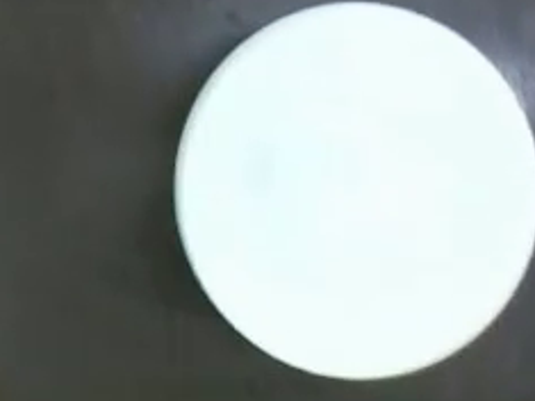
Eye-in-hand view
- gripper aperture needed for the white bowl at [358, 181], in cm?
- Around 11.7 centimetres
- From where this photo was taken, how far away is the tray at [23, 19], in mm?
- Around 280 millimetres
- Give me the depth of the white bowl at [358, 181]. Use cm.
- Around 24.5 centimetres
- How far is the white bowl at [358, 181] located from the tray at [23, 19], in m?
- Around 0.133 metres
